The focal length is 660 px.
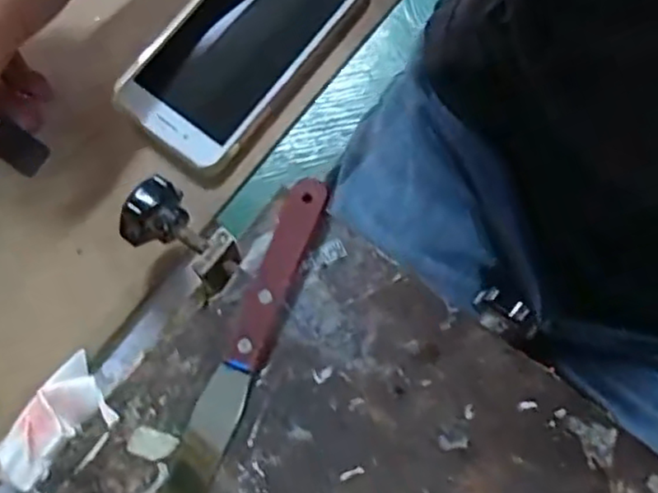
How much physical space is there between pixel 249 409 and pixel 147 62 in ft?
0.721

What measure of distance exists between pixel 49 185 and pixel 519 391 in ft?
0.908

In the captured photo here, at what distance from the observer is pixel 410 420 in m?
0.294

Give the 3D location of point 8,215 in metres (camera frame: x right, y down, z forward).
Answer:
(-0.183, -0.018, 0.373)

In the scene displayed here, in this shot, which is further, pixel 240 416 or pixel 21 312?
pixel 21 312

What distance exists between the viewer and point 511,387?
0.301 m

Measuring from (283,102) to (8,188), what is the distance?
16.6 cm

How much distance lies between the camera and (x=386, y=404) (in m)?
0.296

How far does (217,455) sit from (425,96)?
0.865 ft

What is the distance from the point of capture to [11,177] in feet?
1.234

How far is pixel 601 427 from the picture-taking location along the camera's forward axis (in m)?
0.298

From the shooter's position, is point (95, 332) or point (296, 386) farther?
point (95, 332)

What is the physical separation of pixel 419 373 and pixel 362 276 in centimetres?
5.2

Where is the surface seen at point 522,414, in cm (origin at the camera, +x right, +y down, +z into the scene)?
(8.8, 7.7, 29.8)

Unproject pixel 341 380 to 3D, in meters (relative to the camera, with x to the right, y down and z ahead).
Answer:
(0.006, 0.061, 0.298)

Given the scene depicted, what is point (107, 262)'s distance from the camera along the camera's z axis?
374mm

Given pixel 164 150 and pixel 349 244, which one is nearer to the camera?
pixel 349 244

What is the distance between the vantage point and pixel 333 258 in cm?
31.3

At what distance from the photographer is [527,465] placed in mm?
294

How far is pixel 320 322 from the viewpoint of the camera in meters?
0.305

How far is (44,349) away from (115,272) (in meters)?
0.057
